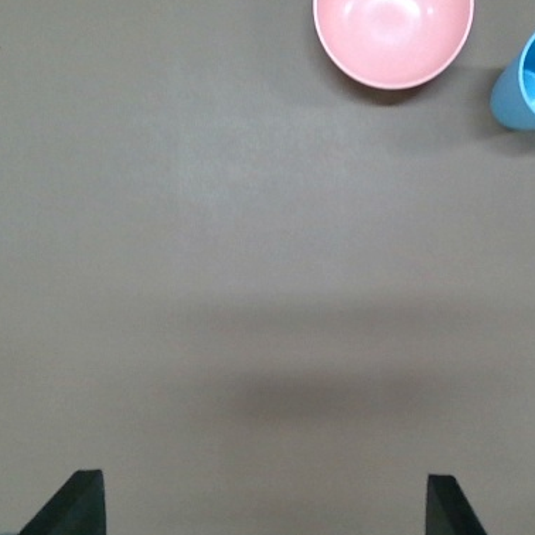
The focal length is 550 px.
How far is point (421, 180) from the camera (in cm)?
52.8
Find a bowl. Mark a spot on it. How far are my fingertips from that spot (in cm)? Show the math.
Where the fingertips would meet: pixel (270, 486), depth ≈ 16.4 cm
Bowl: pixel (392, 4), depth ≈ 49.3 cm
Ahead = object depth − fingertip depth = 49.3 − 16.4 = 32.9 cm
Right of the fingertips ≈ 8.9 cm
Down from the fingertips ≈ -31.5 cm
Total distance = √(ahead² + right² + down²) = √(32.9² + 8.9² + (-31.5)²) = 46.4 cm
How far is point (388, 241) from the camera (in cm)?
53.5
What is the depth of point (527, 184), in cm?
52.9
